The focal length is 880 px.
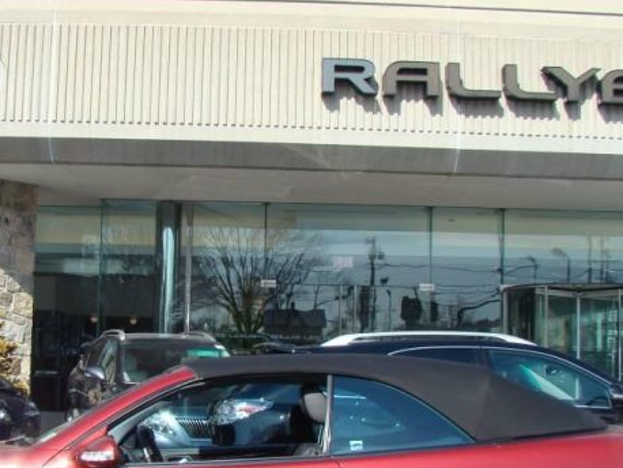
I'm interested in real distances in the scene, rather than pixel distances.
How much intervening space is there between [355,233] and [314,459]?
11.3 meters

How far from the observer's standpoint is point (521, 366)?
7594mm

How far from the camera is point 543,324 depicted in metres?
15.2

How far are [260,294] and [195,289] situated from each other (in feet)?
3.68

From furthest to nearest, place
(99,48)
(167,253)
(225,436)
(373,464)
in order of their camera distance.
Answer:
1. (167,253)
2. (99,48)
3. (225,436)
4. (373,464)

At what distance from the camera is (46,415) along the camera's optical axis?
46.8 feet

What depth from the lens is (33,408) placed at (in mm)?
7949

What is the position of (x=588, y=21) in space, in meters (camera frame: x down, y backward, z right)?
(-3.22, -14.06, 4.18)

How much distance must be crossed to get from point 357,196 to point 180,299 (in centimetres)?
343

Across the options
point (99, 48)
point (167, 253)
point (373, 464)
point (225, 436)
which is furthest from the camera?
point (167, 253)

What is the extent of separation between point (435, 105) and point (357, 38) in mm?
1460

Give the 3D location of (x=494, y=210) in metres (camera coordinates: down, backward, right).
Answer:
(-0.40, -15.61, 3.14)

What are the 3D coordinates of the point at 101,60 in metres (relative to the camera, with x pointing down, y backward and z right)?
(-2.41, -12.25, -2.93)

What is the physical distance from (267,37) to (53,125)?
3.23m

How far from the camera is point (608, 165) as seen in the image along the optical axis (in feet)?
42.5

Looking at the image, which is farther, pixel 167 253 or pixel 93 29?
pixel 167 253

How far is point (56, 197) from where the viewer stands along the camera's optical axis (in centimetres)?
1474

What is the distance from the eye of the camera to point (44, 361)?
1484 centimetres

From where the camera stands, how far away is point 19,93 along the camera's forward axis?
12059 mm

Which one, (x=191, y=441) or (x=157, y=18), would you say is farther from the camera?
(x=157, y=18)

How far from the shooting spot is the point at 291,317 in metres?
15.0

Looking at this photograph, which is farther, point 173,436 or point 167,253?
point 167,253

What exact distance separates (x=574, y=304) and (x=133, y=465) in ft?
40.8
